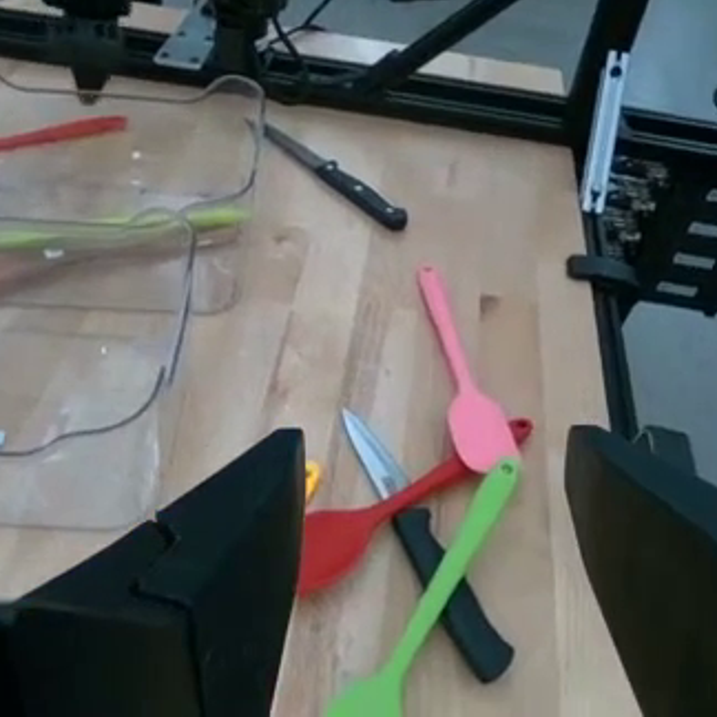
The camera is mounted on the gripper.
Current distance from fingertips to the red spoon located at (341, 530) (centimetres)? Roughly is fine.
30
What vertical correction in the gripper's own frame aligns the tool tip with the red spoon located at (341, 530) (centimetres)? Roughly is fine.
down: 18
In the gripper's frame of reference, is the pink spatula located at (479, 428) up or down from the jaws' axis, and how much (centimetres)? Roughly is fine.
down: 16
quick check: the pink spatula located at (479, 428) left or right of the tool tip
right
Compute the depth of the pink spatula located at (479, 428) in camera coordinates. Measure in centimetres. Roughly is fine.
45
